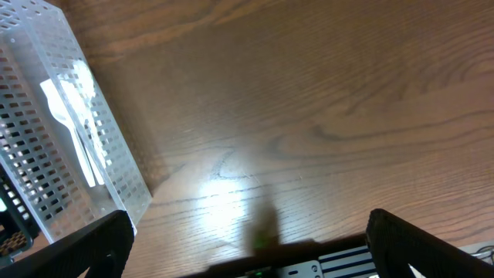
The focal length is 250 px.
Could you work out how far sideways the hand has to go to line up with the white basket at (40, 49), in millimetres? 234 millimetres to the left
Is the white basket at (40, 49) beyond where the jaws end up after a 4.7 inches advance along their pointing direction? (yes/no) yes
